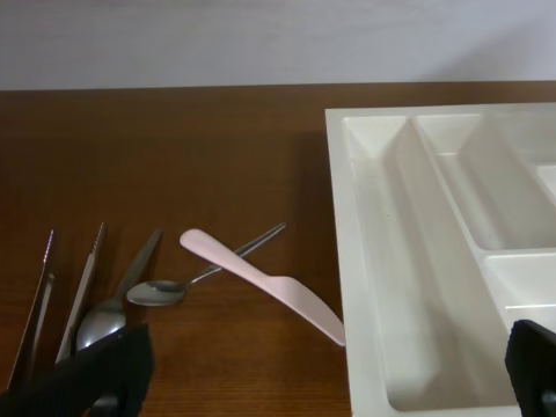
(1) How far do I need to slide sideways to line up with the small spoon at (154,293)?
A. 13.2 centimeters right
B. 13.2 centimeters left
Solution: B
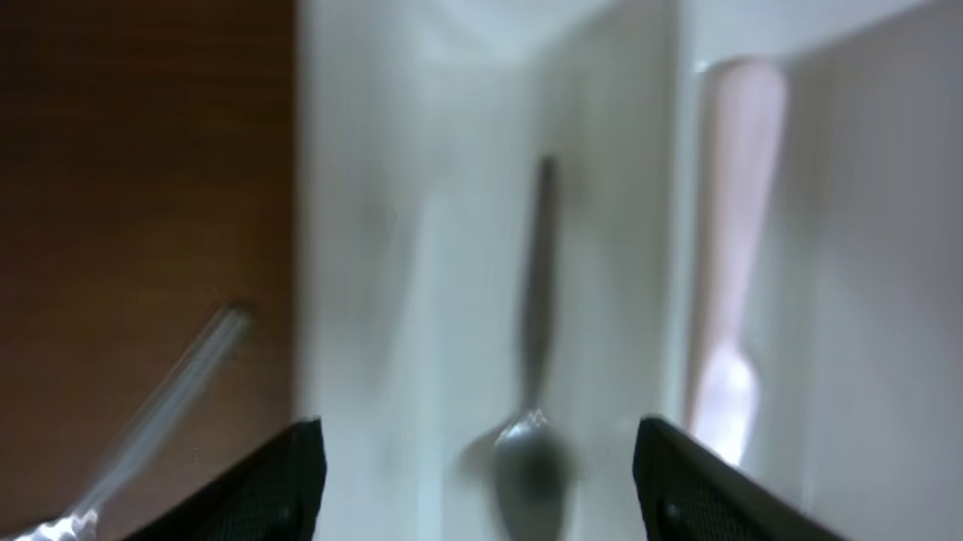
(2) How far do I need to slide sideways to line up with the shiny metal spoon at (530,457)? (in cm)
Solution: 1.8 centimeters right.
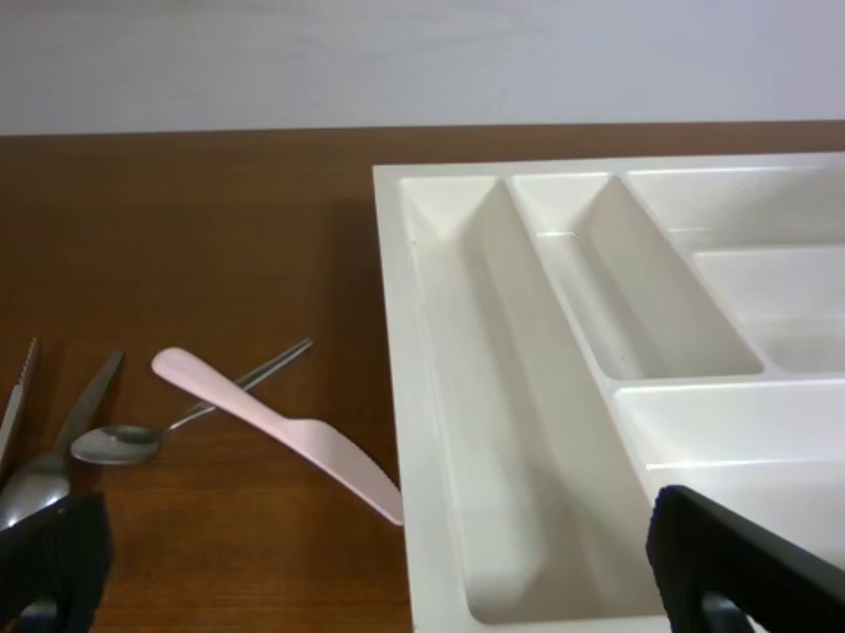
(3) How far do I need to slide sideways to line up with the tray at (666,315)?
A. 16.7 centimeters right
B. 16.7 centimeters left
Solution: A
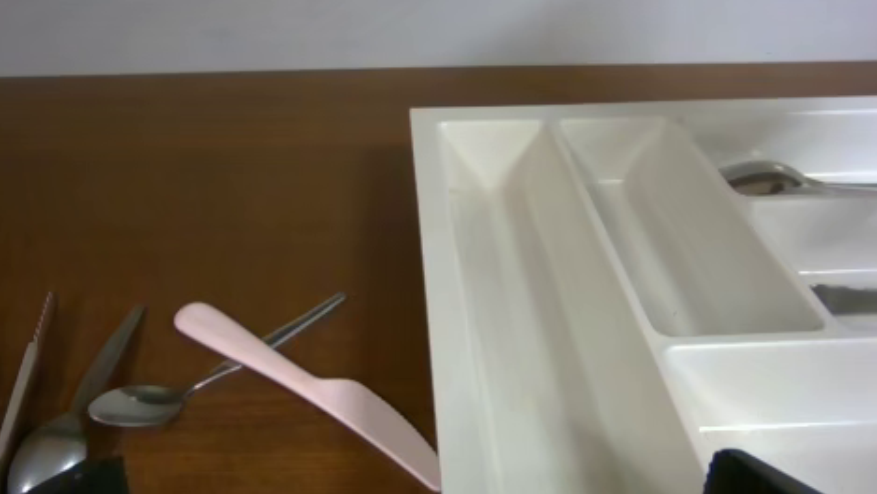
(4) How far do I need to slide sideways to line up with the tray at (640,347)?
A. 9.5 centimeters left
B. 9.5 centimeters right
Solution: B
